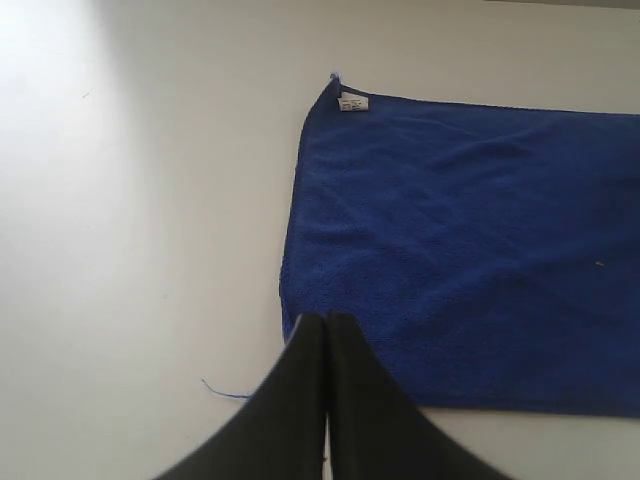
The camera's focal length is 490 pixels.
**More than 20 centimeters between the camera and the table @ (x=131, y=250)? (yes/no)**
yes

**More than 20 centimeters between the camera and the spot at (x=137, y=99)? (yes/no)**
yes

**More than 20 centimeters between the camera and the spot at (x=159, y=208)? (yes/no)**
yes

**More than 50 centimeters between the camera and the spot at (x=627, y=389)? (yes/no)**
no

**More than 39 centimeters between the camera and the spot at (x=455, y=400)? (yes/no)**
no

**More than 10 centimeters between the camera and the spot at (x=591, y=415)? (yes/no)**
yes

